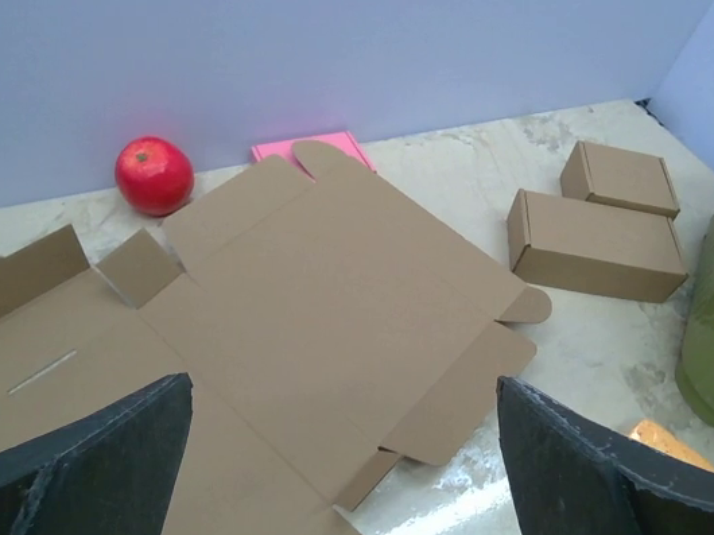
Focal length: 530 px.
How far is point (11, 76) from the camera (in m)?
0.458
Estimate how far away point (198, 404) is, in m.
0.448
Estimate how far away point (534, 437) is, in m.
0.114
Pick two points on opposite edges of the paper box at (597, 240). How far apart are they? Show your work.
Actual size: about 10.5 cm
Opposite edges: (588, 293), (604, 206)
Size in pixels = sqrt((604 - 588)^2 + (293 - 206)^2) = 88 px
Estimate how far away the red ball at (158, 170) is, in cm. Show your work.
Actual size: about 7.4 cm
Opposite edges: (128, 201), (180, 149)
Size in pixels = sqrt((180 - 128)^2 + (201 - 149)^2) = 74 px
Distance from the camera = focal length * actual size / size in pixels = 530 * 7.4 / 74 = 53.0 cm
